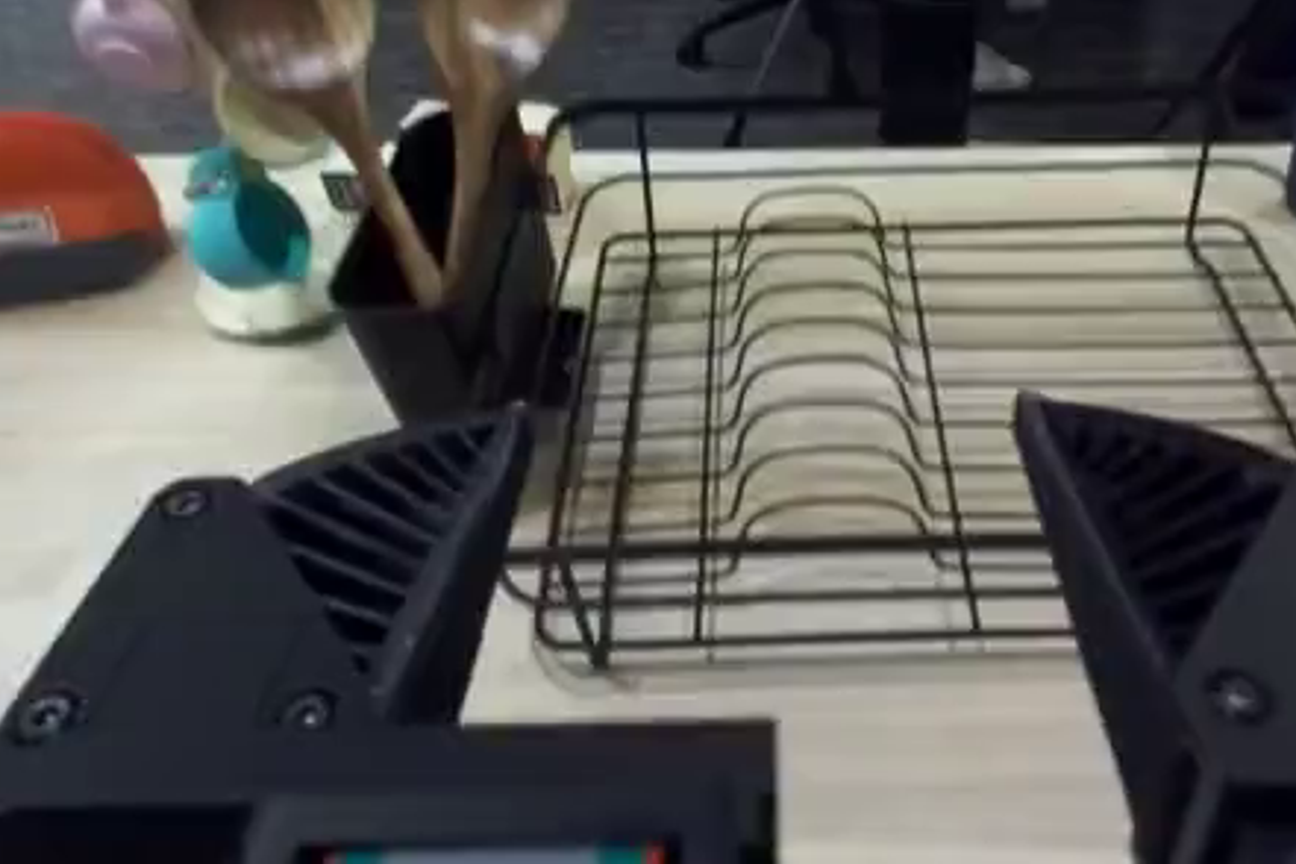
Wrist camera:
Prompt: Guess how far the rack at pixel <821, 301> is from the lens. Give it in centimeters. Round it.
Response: That's 60 cm.

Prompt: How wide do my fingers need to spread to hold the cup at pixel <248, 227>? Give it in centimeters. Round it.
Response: Approximately 6 cm.

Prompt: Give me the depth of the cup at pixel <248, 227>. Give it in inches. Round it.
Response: 21 in, roughly.

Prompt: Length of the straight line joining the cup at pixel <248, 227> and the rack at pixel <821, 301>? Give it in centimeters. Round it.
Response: Estimated: 30 cm.

